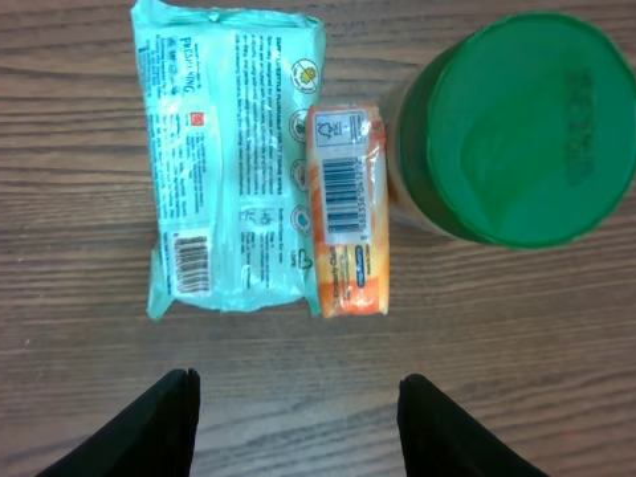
**Question:** Depth estimate for the point at (x=305, y=216), please. I need it in cm. Round it. Don't use digits.
**Answer:** Eighteen centimetres.

**Question:** Judging by depth only, is the point at (x=436, y=285) nearer to the viewer than the point at (x=76, y=130)? (Y/N)
**Answer:** N.

**Question:** What's the distance to the point at (x=0, y=208) from the camera position? I need it in cm. Round it. Don't use digits.
**Answer:** Eighteen centimetres.

**Question:** The point at (x=460, y=29) is how far from the point at (x=563, y=433)? I need it in cm. Round it. Don't use digits.
**Answer:** Twenty-one centimetres.

**Question:** Determine whether the point at (x=563, y=433) is positioned farther from the camera than the point at (x=8, y=375). (Y/N)
**Answer:** Y.

